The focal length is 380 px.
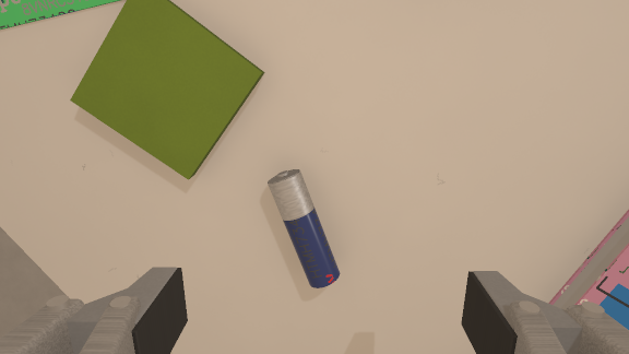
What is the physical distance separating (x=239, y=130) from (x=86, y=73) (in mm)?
59

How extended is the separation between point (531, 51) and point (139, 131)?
0.513 ft

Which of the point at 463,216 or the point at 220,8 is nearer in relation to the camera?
the point at 220,8

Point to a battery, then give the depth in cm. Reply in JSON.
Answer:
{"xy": [304, 227], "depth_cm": 15.3}

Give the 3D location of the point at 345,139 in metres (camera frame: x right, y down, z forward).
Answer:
(0.013, -0.016, 0.158)

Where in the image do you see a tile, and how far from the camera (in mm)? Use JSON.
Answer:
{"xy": [166, 81], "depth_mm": 145}

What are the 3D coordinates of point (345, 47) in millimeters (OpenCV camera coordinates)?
(12, -50, 148)

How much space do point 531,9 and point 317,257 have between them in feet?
0.418

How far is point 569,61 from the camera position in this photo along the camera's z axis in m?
0.148

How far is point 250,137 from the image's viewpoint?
0.518ft

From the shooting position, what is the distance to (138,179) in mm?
163

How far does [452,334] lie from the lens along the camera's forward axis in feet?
0.599

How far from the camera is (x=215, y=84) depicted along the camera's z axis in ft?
0.475

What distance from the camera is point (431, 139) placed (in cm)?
15.7

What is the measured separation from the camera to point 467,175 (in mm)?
161

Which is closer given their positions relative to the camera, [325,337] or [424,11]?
[424,11]

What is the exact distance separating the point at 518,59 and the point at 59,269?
0.217 metres

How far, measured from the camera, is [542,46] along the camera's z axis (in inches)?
5.79
